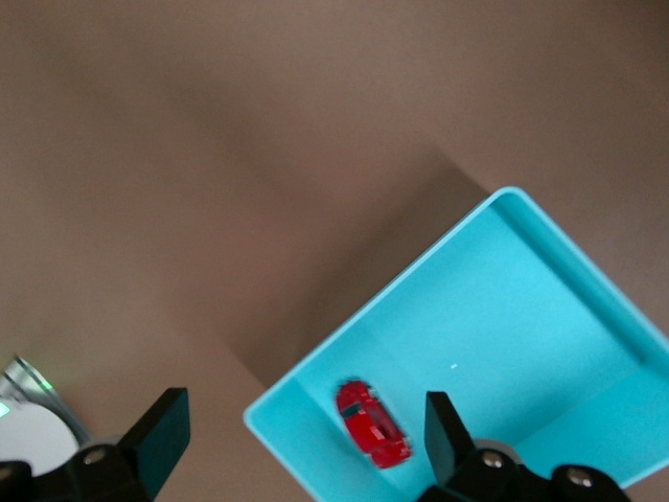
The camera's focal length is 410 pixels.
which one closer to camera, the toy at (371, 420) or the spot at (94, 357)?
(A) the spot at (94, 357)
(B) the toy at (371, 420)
(B) the toy at (371, 420)
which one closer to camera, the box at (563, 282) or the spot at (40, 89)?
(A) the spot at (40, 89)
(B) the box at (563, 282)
(B) the box at (563, 282)
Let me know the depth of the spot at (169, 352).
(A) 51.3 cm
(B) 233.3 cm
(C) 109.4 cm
(A) 51.3 cm
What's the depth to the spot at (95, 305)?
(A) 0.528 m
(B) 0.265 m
(A) 0.528 m
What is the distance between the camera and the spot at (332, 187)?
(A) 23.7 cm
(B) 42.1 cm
(B) 42.1 cm
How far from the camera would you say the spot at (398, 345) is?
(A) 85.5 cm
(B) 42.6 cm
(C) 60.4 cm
(B) 42.6 cm
